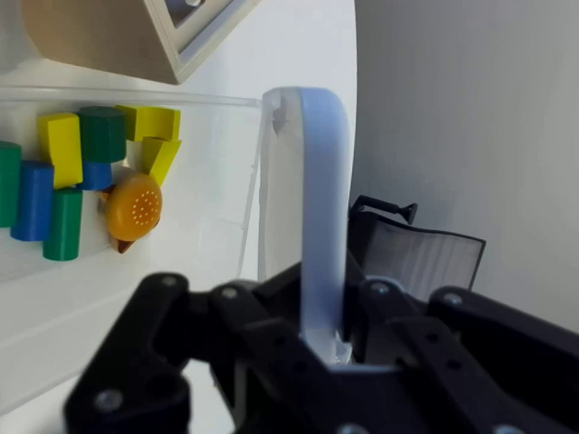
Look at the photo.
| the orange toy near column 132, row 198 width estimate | 6.9 cm |
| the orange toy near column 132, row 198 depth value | 45.3 cm |
